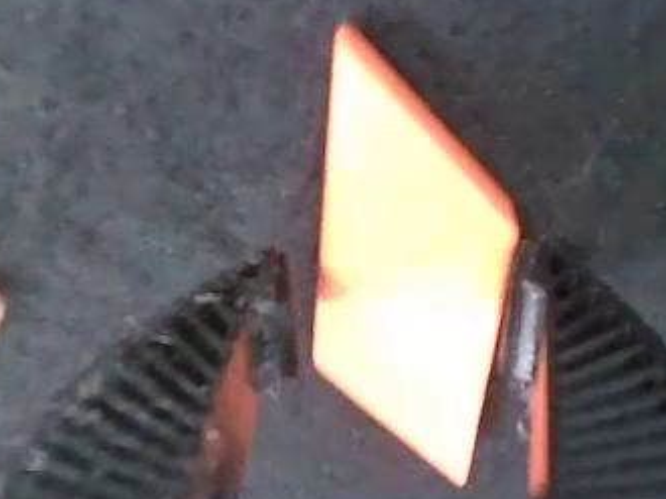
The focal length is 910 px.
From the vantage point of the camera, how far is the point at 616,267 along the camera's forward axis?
0.13m

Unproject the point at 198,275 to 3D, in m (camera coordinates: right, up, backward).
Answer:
(-0.020, -0.004, -0.135)

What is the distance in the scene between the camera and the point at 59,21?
4.48 inches

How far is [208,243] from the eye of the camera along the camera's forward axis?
132mm

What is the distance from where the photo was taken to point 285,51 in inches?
4.48

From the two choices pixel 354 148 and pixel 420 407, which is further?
pixel 420 407

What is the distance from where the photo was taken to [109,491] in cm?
9.1

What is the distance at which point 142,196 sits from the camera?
0.13 m

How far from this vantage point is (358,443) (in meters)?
0.15

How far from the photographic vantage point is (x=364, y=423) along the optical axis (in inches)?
5.85

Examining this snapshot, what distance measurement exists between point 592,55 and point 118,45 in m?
0.06

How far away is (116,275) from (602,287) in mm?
69

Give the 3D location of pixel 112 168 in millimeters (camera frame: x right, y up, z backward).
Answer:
(-30, 11, -126)

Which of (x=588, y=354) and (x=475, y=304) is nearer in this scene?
(x=588, y=354)

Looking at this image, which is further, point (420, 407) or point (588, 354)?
point (420, 407)

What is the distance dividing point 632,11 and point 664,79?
1.1cm

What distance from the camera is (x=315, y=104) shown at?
118 mm

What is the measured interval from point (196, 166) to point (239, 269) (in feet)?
0.05

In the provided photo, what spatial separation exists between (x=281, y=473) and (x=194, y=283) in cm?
4.0

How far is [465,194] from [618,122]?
0.02 meters

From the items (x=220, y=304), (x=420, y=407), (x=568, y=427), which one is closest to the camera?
(x=568, y=427)

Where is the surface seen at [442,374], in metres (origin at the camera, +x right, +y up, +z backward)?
(0.016, -0.018, -0.134)

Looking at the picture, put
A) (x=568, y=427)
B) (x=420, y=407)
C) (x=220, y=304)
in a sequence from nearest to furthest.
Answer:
1. (x=568, y=427)
2. (x=220, y=304)
3. (x=420, y=407)
